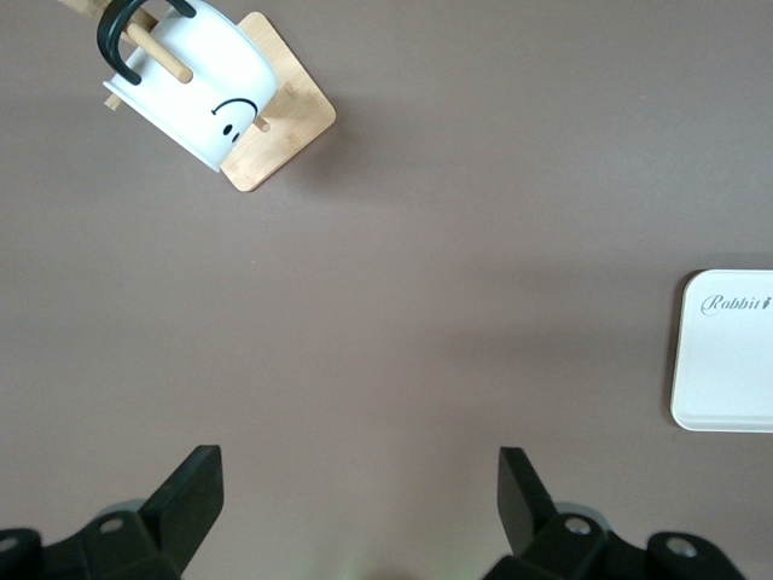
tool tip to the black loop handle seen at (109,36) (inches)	12
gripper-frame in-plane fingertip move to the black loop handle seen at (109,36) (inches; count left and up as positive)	6, 8
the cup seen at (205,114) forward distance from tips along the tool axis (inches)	7
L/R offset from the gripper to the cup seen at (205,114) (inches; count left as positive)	5
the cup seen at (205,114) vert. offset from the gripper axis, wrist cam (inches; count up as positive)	7
